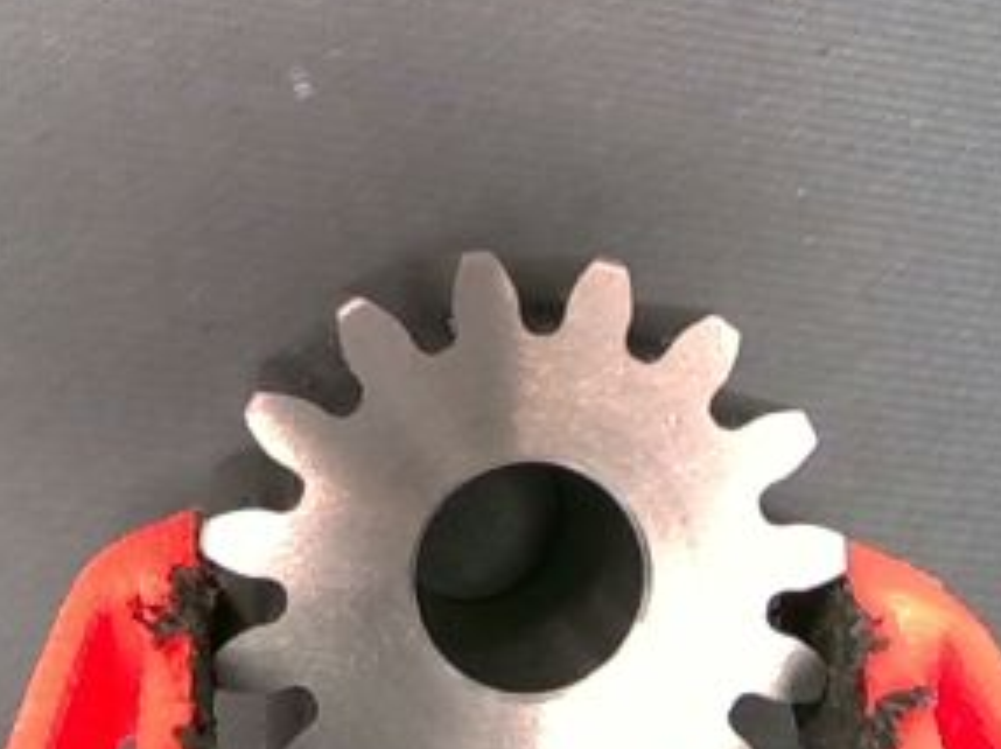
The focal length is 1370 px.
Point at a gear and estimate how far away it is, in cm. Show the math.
Location: (516, 397)
Edge pixels: (221, 661), (757, 511)
Size in pixels = √((757 - 221)² + (661 - 511)²) = 557 px
Actual size ≈ 3.7 cm
Depth = focal length · actual size / size in pixels = 1370 · 3.7 / 557 = 9.1 cm
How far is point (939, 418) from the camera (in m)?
0.12
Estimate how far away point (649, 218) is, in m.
0.12
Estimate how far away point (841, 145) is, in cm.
11.8
